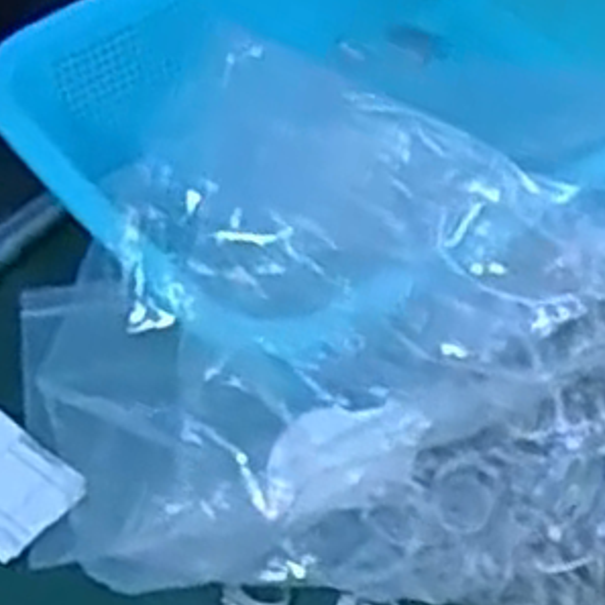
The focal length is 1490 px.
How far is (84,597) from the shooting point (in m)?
0.486

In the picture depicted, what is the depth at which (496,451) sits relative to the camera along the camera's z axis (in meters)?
0.481

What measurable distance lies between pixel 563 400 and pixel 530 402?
1.1 centimetres

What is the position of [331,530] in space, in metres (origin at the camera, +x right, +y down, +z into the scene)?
(0.009, 0.070, 0.455)

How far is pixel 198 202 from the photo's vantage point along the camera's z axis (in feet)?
1.490

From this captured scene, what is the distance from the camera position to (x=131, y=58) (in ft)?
1.902

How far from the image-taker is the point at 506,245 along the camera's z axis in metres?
0.449

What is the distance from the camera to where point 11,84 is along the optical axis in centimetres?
54.3

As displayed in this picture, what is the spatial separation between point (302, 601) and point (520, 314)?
0.385 feet

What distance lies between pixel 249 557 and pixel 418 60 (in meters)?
0.282

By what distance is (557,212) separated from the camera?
1.479 ft

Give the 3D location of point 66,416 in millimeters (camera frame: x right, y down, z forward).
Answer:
(-75, 36, 474)

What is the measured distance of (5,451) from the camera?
0.524 m

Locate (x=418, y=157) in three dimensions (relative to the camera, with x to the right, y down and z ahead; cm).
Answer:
(3.4, -4.2, 43.5)

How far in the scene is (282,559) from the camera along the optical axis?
445 mm

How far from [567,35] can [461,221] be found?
0.679 feet

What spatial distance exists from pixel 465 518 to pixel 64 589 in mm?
134
